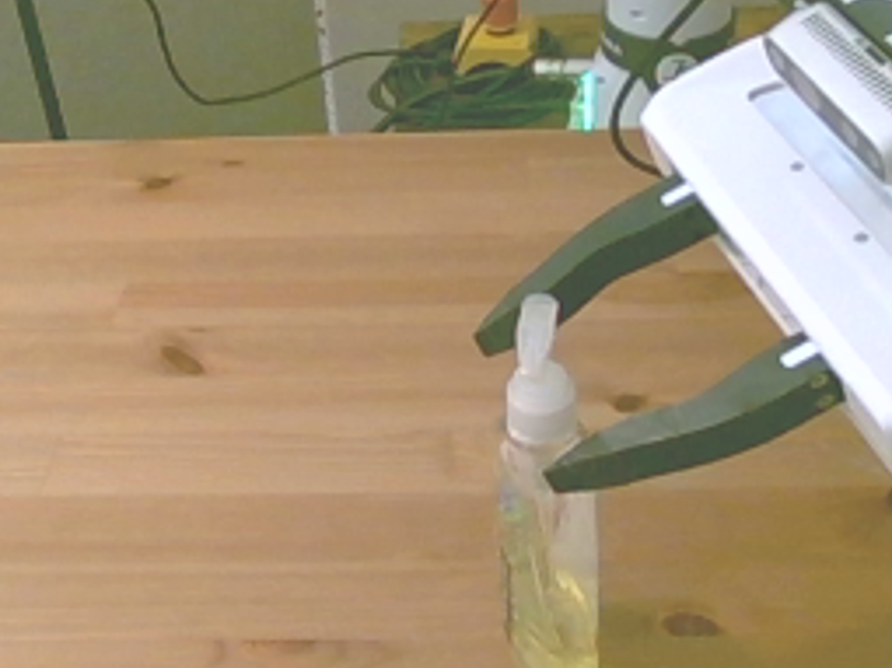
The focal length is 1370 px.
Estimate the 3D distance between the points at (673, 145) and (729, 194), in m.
0.041
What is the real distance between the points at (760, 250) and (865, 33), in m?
0.099
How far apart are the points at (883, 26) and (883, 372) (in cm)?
15.0
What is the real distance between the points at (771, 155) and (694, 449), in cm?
11.9
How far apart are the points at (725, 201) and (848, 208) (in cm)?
4.6
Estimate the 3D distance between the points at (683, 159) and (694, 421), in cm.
11.9
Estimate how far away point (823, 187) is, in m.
0.498
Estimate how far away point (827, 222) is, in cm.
48.6
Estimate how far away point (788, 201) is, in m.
0.500
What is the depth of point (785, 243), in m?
0.487
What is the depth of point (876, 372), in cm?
43.8
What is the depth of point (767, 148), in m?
0.521
